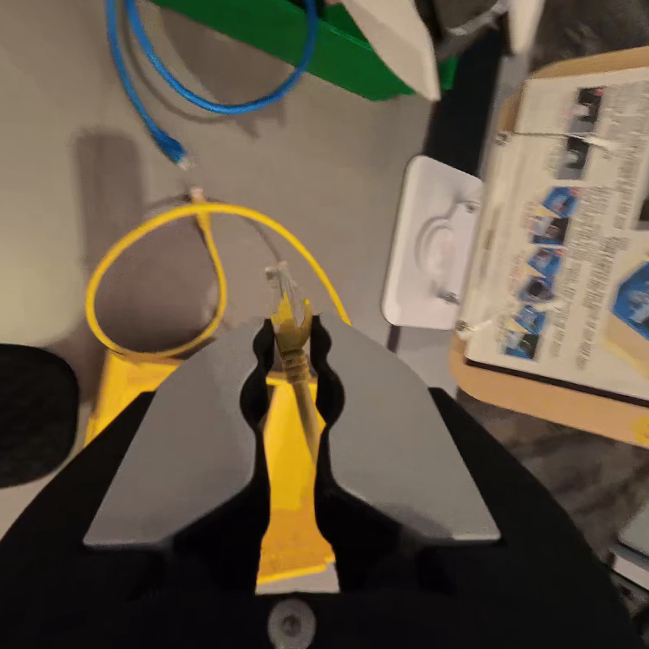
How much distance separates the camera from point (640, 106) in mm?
383

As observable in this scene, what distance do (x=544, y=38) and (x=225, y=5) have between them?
2.009 metres

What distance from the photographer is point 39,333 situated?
1.108 ft

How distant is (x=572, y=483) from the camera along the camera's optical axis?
9.219 feet

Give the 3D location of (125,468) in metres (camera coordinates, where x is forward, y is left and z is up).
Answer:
(0.072, 0.038, -0.028)

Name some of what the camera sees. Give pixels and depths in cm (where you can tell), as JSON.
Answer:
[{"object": "white bracket", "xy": [431, 245], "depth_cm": 58.2}, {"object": "yellow cord", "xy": [150, 281]}, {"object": "loose blue cord", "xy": [127, 79]}]

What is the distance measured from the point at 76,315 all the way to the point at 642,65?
545mm

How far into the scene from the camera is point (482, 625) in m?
0.050

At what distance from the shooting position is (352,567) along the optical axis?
1.755 feet

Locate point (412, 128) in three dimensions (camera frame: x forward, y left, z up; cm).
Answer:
(54.1, -10.8, 24.8)

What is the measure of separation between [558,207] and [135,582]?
1.511 ft

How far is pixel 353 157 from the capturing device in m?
0.497

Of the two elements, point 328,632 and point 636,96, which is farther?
point 636,96

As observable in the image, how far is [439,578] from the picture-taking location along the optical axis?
0.060 meters

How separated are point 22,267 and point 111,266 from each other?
2.72 inches

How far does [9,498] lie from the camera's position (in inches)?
13.42
